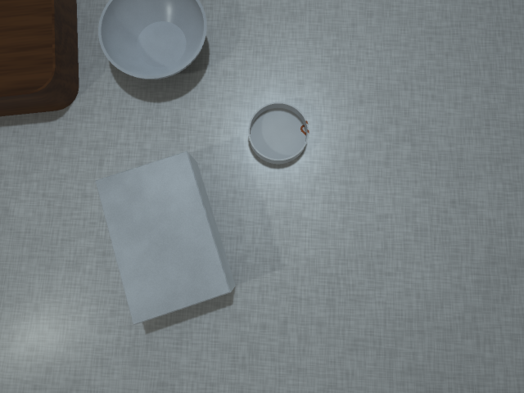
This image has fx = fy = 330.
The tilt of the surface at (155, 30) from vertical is 90 degrees.
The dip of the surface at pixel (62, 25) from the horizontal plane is 90 degrees.
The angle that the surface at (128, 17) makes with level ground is 44 degrees.
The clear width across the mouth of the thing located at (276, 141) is 49mm.
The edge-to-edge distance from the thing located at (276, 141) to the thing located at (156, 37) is 66mm.
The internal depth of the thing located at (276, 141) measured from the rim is 9mm.
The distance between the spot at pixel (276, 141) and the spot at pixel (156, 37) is 147mm.
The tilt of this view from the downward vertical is 8 degrees.
